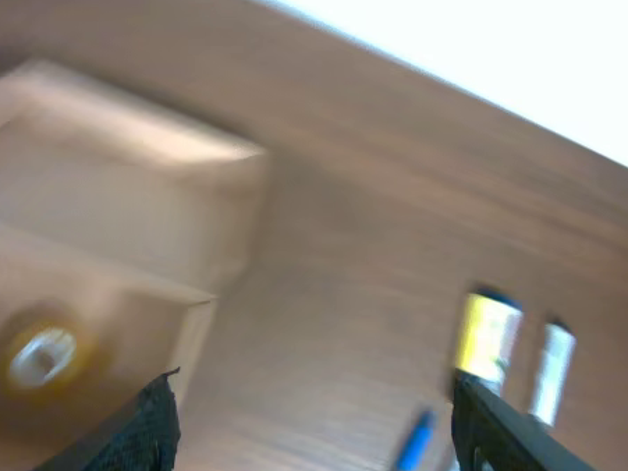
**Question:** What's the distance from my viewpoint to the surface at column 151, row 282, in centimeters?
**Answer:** 36.3

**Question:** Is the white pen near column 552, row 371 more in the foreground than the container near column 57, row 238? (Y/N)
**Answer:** N

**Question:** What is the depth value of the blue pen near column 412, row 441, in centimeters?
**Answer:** 40.2

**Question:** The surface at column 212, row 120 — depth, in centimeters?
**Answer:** 38.9

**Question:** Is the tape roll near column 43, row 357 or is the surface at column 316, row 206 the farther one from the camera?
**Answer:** surface at column 316, row 206

